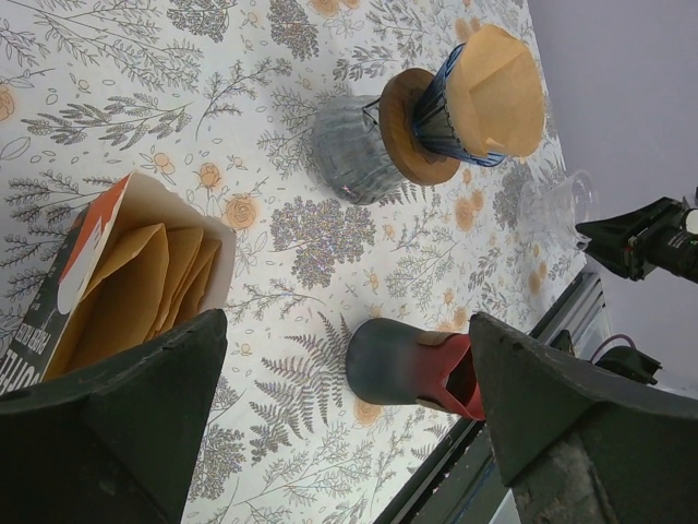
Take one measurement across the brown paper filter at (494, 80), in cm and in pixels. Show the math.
Actual size ≈ 8.8 cm
Opposite edges: (493, 26), (496, 152)
Apparent size = sqrt((496 - 493)^2 + (152 - 26)^2) = 126 px
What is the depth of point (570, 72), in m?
0.772
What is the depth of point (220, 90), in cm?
35.6
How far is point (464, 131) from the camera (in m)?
0.294
